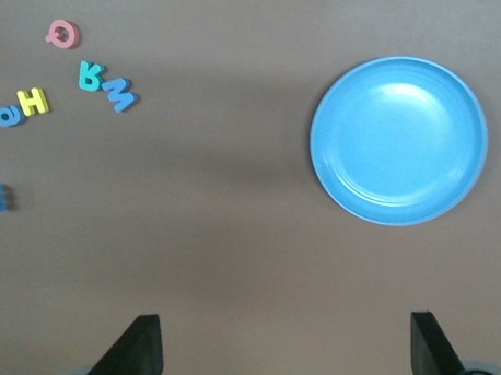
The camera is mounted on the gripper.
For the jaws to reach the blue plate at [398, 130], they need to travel 11.1 cm right, 6.0 cm up and 34.0 cm forward.
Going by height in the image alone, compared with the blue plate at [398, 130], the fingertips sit lower.
